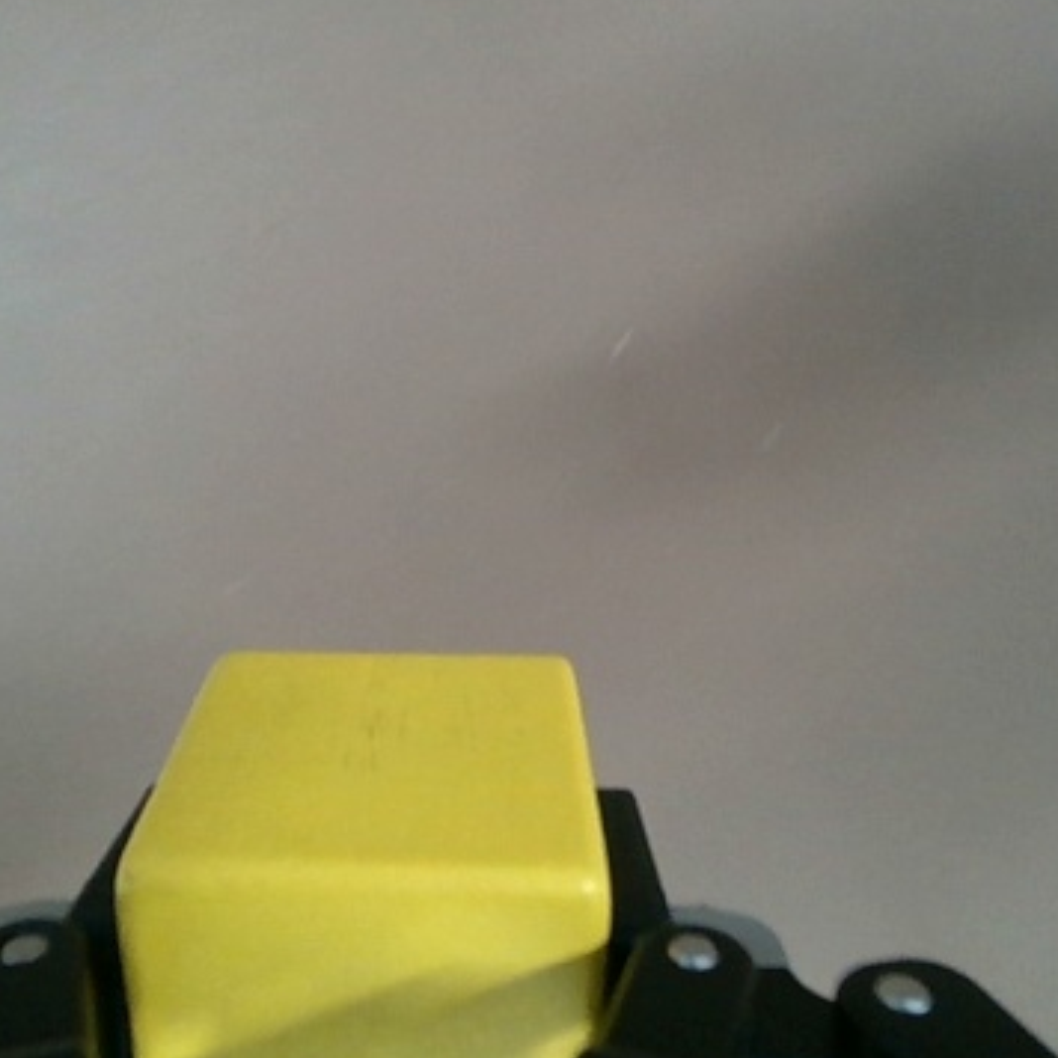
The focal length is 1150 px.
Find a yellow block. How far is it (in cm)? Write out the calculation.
Location: (364, 901)
Opposite edges: (120, 897), (607, 897)
Apparent span = 607 - 120 = 487 px
True span ≈ 4.9 cm
Depth = focal length × true span / apparent span = 1150 × 4.9 / 487 = 11.6 cm
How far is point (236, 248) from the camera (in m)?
0.414
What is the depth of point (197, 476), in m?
0.436
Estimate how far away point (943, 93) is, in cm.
40.6
